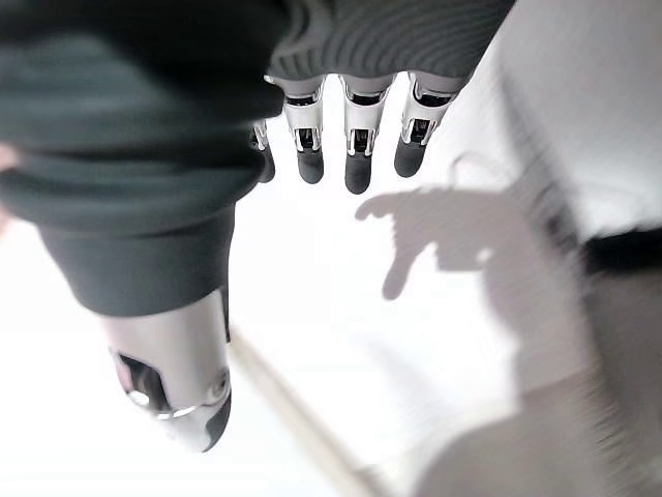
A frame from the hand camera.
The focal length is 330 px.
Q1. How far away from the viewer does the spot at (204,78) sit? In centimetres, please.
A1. 4.9

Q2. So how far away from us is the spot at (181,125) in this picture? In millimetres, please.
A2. 49

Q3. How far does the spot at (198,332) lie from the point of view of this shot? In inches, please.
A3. 2.7

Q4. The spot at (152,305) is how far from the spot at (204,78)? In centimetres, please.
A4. 4.0

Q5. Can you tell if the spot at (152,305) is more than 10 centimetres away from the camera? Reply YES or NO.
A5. NO

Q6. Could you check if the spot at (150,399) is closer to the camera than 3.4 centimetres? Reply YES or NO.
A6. NO

